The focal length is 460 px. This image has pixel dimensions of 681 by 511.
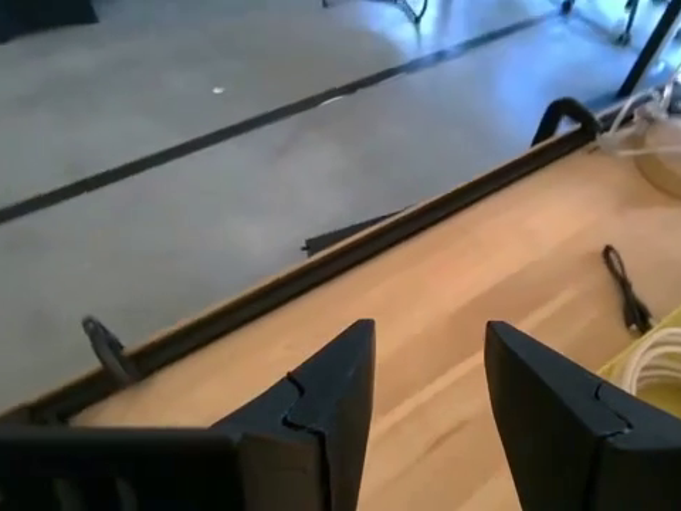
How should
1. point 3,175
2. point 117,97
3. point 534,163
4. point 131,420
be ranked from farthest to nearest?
point 117,97 > point 3,175 > point 534,163 > point 131,420

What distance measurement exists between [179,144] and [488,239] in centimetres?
160.0

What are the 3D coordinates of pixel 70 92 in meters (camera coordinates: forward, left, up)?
(2.019, 1.116, 0.675)

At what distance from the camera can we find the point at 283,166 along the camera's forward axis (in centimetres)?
178.4

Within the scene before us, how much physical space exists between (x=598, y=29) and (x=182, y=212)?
247.7cm

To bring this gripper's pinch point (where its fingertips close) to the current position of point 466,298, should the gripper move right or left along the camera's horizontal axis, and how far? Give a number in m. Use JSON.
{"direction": "right", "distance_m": 0.112}

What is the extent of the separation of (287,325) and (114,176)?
1532 mm

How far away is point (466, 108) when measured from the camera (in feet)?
6.646

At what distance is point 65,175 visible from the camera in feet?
5.707

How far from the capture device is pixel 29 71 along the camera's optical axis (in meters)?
2.094

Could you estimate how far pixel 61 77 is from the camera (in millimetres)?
2081

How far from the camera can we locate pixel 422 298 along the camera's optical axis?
0.474m

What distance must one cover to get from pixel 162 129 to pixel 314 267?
1646 mm

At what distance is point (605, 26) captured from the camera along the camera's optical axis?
2.479 meters

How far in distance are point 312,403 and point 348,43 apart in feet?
8.156

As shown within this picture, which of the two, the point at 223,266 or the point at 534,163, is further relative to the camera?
the point at 223,266

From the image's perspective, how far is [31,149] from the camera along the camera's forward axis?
1.815 m

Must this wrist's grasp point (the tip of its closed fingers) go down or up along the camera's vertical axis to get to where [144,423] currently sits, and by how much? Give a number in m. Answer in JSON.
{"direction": "down", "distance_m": 0.122}

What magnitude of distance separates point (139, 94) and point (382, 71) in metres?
1.072

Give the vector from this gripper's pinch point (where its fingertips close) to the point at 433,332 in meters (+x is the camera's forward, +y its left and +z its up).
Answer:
(0.343, -0.072, -0.057)

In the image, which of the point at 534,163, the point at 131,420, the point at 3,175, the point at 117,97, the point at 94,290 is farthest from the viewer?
the point at 117,97

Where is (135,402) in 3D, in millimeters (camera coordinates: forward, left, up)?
(412, 175, -127)

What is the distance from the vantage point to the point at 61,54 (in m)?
2.171

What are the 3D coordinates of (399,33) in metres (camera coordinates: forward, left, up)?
(2.386, -0.312, 1.163)

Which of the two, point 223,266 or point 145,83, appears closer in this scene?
point 223,266

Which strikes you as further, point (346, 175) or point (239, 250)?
point (346, 175)

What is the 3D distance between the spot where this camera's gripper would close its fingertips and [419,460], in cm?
31.7
